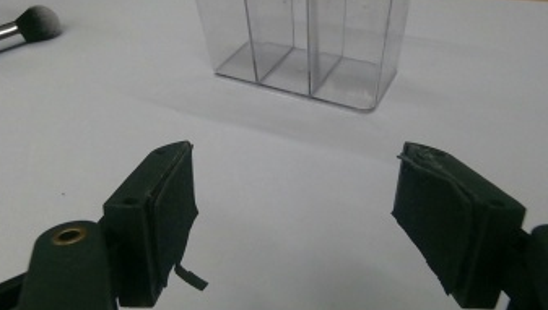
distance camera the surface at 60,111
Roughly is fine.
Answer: 26 cm.
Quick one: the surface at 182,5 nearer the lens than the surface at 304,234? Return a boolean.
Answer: False
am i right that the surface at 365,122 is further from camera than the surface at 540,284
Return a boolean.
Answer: True
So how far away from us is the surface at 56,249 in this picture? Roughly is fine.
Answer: 6 cm.
